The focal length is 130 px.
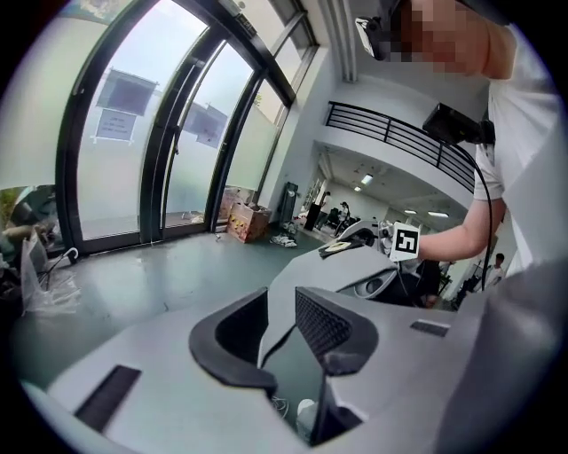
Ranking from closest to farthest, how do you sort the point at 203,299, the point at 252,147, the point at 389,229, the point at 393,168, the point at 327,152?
1. the point at 389,229
2. the point at 203,299
3. the point at 252,147
4. the point at 393,168
5. the point at 327,152

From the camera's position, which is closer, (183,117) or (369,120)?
(183,117)

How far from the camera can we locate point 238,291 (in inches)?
43.25

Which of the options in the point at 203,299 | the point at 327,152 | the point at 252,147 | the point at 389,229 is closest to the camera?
the point at 389,229

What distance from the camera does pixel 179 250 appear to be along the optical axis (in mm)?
1233

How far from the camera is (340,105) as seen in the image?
2899 mm

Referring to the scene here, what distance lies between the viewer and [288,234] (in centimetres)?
291.5

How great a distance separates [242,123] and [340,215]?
5830 mm

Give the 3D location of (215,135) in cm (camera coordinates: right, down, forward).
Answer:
(-79.7, -106.4, 130.2)

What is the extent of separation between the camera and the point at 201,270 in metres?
1.124

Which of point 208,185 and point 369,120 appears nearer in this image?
point 208,185

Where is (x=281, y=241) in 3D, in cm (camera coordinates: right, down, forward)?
(-2.2, 29.5, 238.6)

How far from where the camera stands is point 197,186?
142.9cm

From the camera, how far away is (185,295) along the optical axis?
0.820 meters

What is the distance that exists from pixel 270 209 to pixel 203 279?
1.713m

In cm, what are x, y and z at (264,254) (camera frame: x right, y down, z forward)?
(-27.1, 42.5, 187.4)

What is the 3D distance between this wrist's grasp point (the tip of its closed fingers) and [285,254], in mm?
2076

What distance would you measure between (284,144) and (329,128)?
1.759 metres

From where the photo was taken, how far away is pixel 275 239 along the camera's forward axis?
2422 millimetres

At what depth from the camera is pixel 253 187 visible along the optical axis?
8.094 ft

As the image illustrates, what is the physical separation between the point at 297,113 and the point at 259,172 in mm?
1351

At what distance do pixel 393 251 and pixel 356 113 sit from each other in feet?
14.422

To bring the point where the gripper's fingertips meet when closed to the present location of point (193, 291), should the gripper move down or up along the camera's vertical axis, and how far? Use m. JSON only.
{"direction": "down", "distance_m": 0.477}

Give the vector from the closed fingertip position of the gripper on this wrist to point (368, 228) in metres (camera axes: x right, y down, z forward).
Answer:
(0.205, -0.046, 0.189)

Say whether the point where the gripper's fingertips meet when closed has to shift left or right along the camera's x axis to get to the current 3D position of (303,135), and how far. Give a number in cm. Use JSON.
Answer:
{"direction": "right", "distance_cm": 44.4}

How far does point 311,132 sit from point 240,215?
2.596 m
